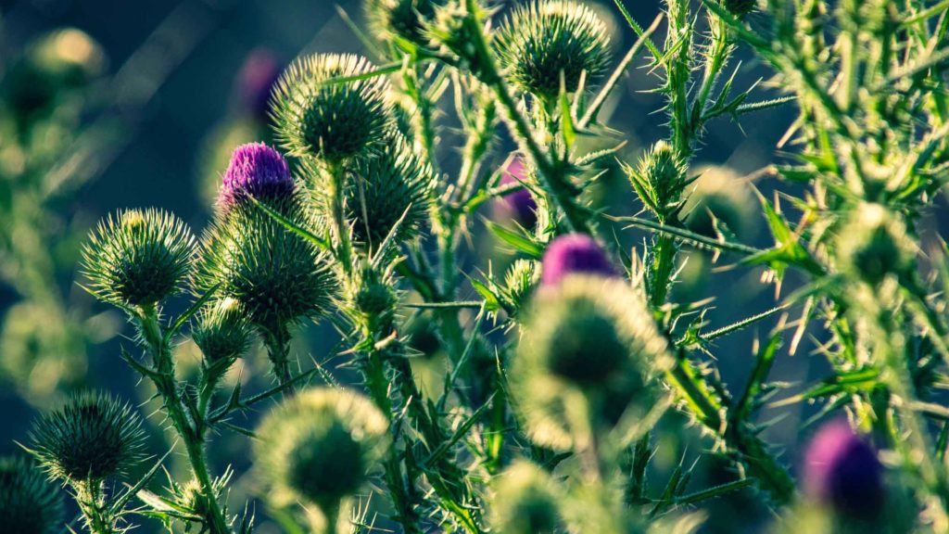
Guess how far the out-of-focus purple bloom near (843, 471) is from the lens. A rough figure will do. Its depth is about 315 millimetres.
Which one's further back, pixel (472, 36) or pixel (592, 368)? It would be pixel (472, 36).
quick q: pixel (277, 458) under 770 millimetres from the cam? Write 1 for yes and 0 for no. 1
Which has the larger depth value, the unopened flower bud near (88, 439) or the green spiny globe near (584, 354)? Farther: the unopened flower bud
Along the viewing direction, how far away is pixel (371, 232)? A rough figure will do. It's roughly 475 millimetres from the lens.
dist the green spiny globe near (584, 354) to the unopened flower bud near (88, 439)? A rough figure will do. My estimate is 205 millimetres.
